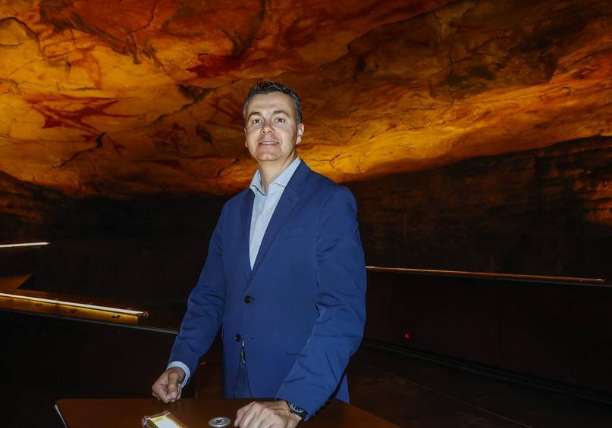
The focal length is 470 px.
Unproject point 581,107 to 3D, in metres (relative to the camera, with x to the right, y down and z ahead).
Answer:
(3.14, -1.23, 5.75)

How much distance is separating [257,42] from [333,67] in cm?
96

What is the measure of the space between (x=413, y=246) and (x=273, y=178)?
22.2 ft

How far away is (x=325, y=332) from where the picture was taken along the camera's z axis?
128 centimetres

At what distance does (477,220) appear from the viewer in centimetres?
736

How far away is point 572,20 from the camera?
4190 millimetres

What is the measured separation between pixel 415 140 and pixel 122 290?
5705 mm

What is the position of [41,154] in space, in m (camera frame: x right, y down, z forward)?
(-3.58, -0.81, 6.08)

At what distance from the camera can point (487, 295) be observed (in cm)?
516

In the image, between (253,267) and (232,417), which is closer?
(232,417)

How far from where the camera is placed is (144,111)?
17.2 ft

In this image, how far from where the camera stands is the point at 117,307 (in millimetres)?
3135

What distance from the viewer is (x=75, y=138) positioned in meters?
5.72

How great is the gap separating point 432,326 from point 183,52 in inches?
158

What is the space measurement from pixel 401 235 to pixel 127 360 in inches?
236

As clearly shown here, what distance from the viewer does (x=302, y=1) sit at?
3.68m

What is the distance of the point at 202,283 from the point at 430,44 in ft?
12.2

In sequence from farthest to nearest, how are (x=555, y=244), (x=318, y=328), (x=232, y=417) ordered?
(x=555, y=244), (x=318, y=328), (x=232, y=417)

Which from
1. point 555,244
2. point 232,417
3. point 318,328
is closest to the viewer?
point 232,417

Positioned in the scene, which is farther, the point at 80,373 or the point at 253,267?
the point at 80,373

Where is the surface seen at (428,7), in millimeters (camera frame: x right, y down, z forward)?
(981, -1681, 3928)

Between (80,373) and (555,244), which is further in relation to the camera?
(555,244)

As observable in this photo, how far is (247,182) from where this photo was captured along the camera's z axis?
7.91 meters
